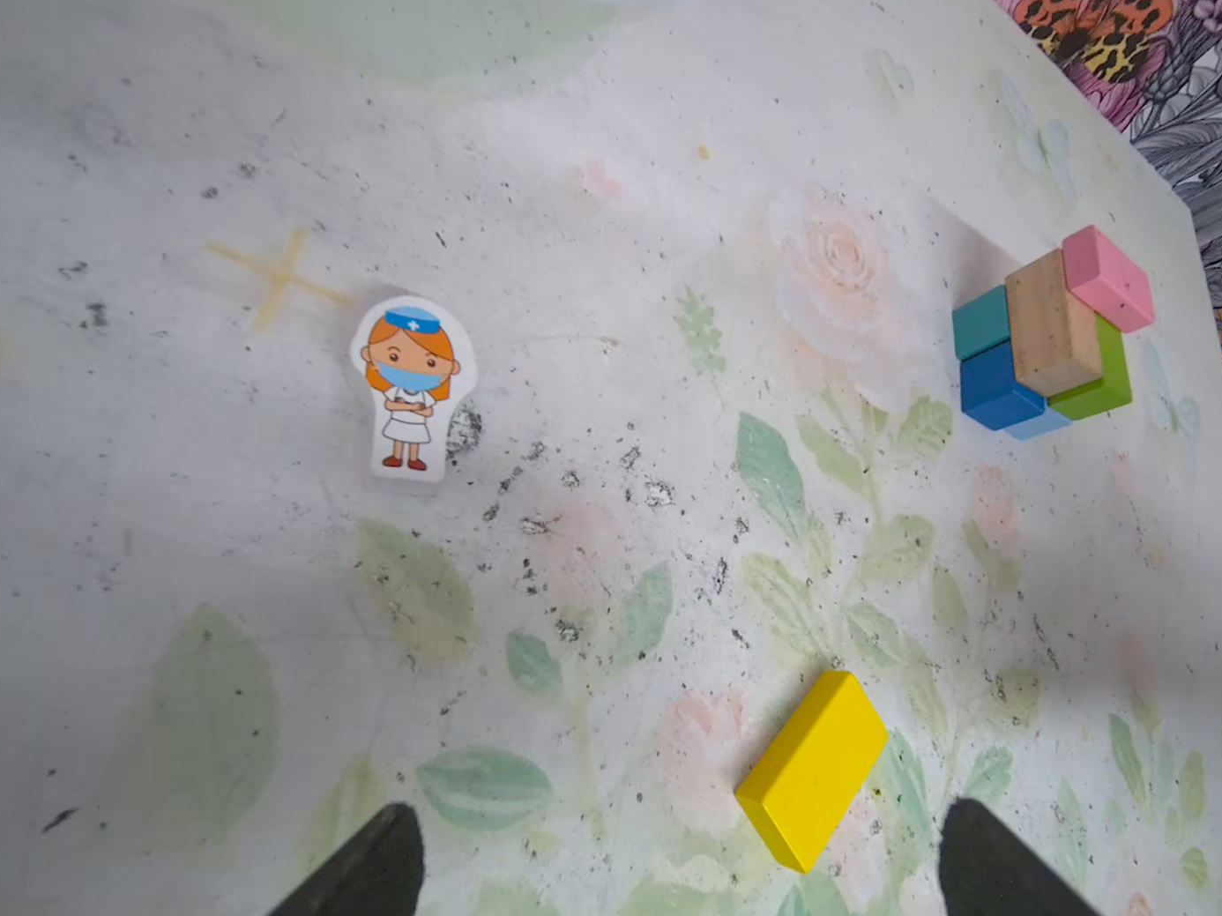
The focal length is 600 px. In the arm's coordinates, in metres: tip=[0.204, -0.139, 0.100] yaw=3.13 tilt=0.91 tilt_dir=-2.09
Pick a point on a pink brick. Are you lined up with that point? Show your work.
Pink brick: at (1106, 275)
Spot straight below the gripper: (508, 780)
Gap right in the image ~ 0.250 m
Gap up in the image ~ 0.202 m
Image right, in the arm's axes = (cos(yaw), sin(yaw)) = (cos(3.13), sin(3.13)) = (-1.000, 0.012)
Image up, in the arm's axes = (-sin(yaw), cos(yaw)) = (-0.012, -1.000)
Move = gap right * image right + gap up * image up = 0.250 * (-1.000, 0.012) + 0.202 * (-0.012, -1.000) = (-0.252, -0.199) m
New position = tip + move = (0.204, -0.139) + (-0.252, -0.199) = (-0.048, -0.338) m
Distance to move = sqrt((-0.252)**2 + (-0.199)**2) = 0.321 m
Lined up (within 0.02 m)? 0.321 >= 0.02, so no
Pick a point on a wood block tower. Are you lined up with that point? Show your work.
Wood block tower: at (1051, 331)
Spot straight below the gripper: (508, 780)
Gap right in the image ~ 0.240 m
Gap up in the image ~ 0.183 m
Image right, in the arm's axes = (cos(yaw), sin(yaw)) = (cos(3.13), sin(3.13)) = (-1.000, 0.012)
Image up, in the arm's axes = (-sin(yaw), cos(yaw)) = (-0.012, -1.000)
Move = gap right * image right + gap up * image up = 0.240 * (-1.000, 0.012) + 0.183 * (-0.012, -1.000) = (-0.242, -0.180) m
New position = tip + move = (0.204, -0.139) + (-0.242, -0.180) = (-0.038, -0.319) m
Distance to move = sqrt((-0.242)**2 + (-0.180)**2) = 0.302 m
Lined up (within 0.02 m)? 0.302 >= 0.02, so no
